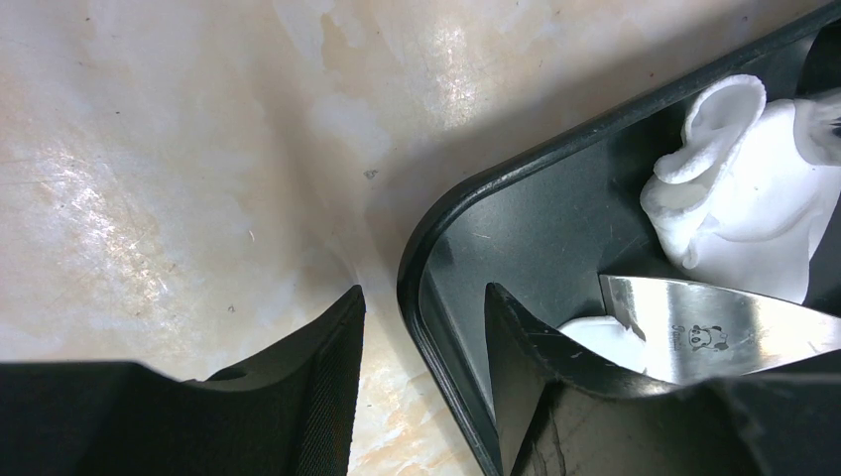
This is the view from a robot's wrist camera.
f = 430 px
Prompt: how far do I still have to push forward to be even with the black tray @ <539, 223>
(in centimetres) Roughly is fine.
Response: 3 cm.

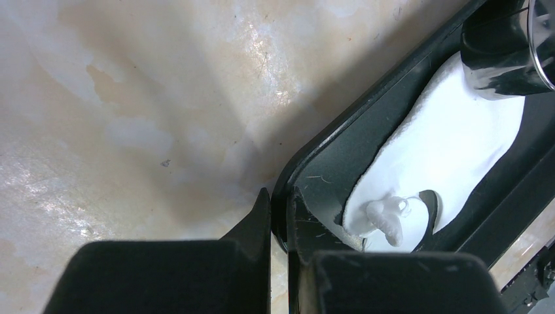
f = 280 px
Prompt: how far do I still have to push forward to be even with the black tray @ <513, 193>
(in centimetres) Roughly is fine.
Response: 7 cm.

